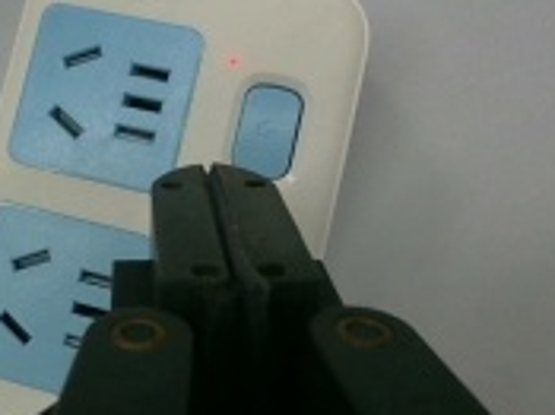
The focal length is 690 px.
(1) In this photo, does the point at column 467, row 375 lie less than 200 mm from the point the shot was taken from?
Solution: Yep.
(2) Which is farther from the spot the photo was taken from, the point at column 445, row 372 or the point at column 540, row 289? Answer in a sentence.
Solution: The point at column 540, row 289 is further away.
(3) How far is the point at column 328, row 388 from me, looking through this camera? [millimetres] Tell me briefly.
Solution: 70 mm.
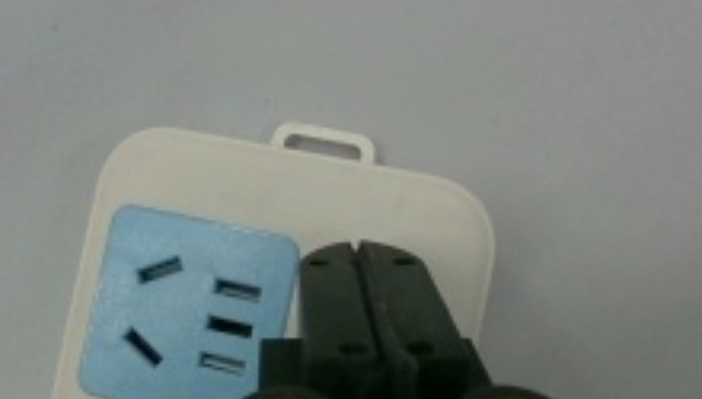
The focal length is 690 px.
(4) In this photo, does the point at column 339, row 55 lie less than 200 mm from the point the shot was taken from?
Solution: Yep.
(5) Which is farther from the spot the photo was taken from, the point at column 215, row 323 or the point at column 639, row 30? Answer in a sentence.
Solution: The point at column 639, row 30 is further away.
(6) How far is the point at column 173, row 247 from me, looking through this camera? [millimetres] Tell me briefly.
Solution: 119 mm.
